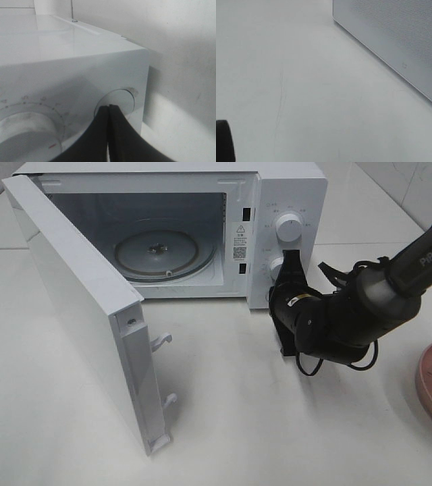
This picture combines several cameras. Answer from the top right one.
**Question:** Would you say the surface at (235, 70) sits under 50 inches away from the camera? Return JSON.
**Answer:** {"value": true}

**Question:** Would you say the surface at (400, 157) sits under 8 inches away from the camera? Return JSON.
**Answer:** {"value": false}

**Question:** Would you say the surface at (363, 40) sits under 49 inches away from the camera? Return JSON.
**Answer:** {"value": true}

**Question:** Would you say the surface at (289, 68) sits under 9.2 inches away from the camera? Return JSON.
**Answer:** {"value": false}

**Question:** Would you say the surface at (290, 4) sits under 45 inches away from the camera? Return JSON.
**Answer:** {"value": true}

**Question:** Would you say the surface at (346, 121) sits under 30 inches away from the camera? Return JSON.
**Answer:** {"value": true}

